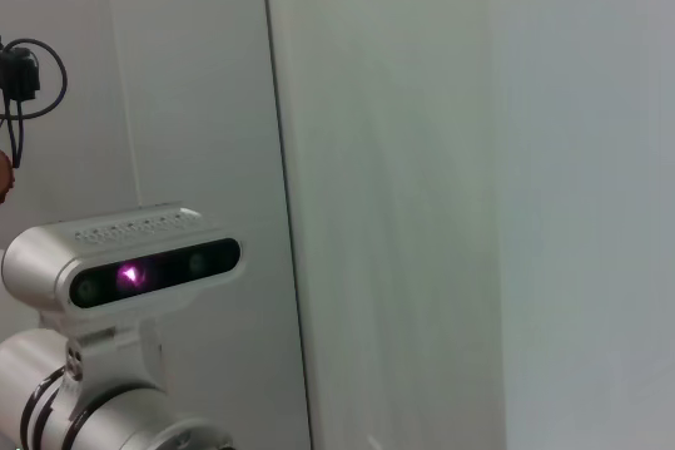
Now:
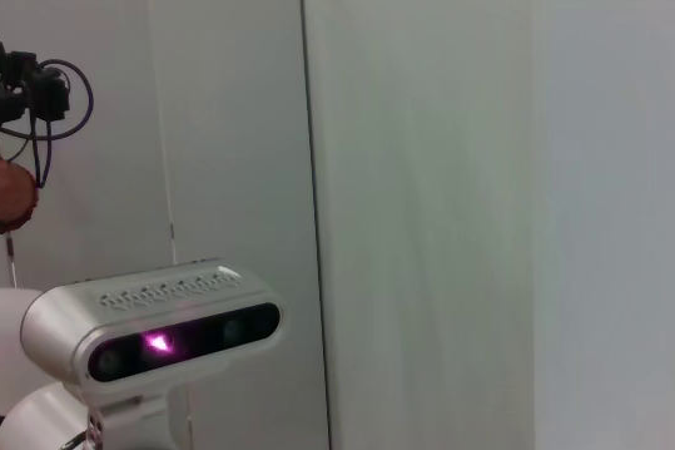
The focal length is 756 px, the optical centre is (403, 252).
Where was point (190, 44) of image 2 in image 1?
[153, 26]
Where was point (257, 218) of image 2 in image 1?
[228, 199]
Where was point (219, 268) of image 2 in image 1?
[181, 210]
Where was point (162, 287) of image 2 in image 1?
[130, 226]
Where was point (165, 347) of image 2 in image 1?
[137, 278]
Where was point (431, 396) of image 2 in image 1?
[406, 366]
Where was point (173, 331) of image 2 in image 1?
[143, 263]
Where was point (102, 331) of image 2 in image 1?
[79, 261]
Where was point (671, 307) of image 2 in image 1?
[622, 256]
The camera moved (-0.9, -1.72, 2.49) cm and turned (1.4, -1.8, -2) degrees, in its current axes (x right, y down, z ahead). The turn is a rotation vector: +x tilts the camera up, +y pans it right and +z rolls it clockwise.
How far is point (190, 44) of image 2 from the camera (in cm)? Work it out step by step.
Same point in image 1: (153, 26)
Lens distortion: small
Corrected for the turn = (153, 26) rotated by (-1.4, 1.8, 2) degrees = (188, 40)
Parallax in y = 40 − 44 = -4 px, too small to triangulate
Estimated depth ≈ 195.5 cm
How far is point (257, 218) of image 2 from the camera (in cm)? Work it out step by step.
Same point in image 1: (228, 199)
Lens distortion: small
Corrected for the turn = (228, 199) rotated by (-1.4, 1.8, 2) degrees = (255, 212)
Parallax in y = 212 − 218 = -6 px, too small to triangulate
Estimated depth ≈ 206.6 cm
